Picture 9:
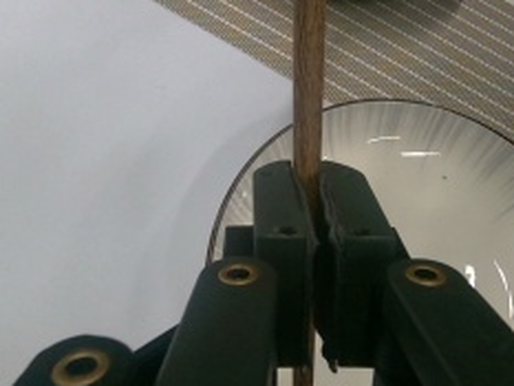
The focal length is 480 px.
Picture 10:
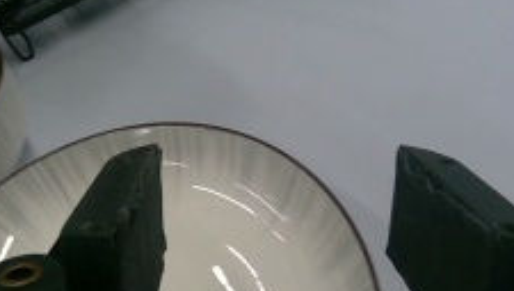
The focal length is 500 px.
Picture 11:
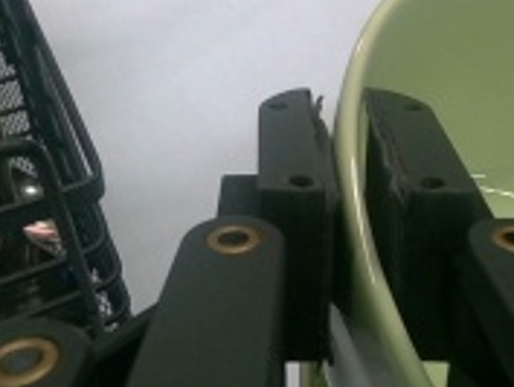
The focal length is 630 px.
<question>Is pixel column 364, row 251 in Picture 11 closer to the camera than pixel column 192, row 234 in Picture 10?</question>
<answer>yes</answer>
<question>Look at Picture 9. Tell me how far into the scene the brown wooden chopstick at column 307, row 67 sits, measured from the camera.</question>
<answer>8.9 centimeters</answer>
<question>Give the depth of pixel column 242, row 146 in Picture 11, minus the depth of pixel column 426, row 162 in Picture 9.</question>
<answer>4.3 centimeters</answer>
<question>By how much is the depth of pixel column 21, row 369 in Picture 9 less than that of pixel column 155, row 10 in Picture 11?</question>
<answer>13.6 centimeters</answer>
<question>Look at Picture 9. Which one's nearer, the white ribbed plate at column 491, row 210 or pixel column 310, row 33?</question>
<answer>pixel column 310, row 33</answer>
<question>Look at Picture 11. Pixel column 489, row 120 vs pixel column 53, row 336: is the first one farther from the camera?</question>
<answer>yes</answer>
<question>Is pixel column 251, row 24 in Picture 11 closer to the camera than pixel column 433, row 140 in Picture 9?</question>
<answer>no</answer>
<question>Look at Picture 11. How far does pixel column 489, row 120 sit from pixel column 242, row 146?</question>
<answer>13.3 centimeters</answer>
